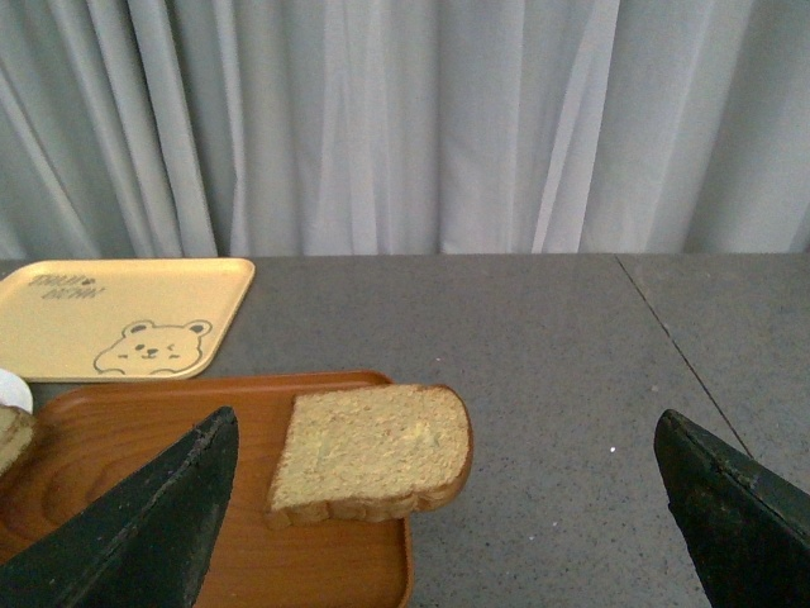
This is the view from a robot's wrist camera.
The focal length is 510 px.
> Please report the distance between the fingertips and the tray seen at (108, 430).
It measures 16.7 in.
